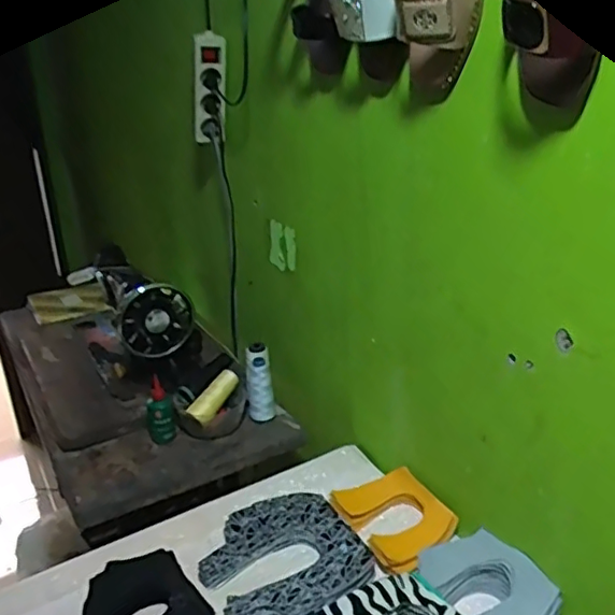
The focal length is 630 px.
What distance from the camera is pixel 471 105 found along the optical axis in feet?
2.06

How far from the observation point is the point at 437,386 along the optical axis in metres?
0.82

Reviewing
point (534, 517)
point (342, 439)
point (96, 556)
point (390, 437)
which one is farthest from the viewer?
point (342, 439)

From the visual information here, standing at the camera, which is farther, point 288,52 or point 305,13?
point 288,52

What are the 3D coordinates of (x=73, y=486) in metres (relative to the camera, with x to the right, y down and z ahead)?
(-0.359, 0.275, 0.974)

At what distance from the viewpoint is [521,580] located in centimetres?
72.0

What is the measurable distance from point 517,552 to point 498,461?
10.5 centimetres

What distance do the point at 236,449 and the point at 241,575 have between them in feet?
0.86

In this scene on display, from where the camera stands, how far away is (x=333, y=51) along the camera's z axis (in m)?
0.77

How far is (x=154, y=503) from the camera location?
962mm

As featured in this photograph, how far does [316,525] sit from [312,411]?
314mm

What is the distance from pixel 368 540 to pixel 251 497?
182 mm

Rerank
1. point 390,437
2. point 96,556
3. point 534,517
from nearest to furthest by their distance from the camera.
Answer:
1. point 534,517
2. point 96,556
3. point 390,437

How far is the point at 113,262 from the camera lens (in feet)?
4.01

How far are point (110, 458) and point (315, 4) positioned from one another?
0.73m

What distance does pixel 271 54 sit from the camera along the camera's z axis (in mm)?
892

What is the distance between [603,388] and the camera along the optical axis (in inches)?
23.36

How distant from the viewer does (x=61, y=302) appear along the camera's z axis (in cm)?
150.1

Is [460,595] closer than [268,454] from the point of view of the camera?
Yes

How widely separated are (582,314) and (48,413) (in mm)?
954

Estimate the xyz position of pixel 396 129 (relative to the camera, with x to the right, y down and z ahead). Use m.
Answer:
(0.103, -0.207, 0.738)

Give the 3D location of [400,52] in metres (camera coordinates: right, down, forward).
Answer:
(0.098, -0.268, 0.668)

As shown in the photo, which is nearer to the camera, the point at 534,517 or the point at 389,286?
the point at 534,517
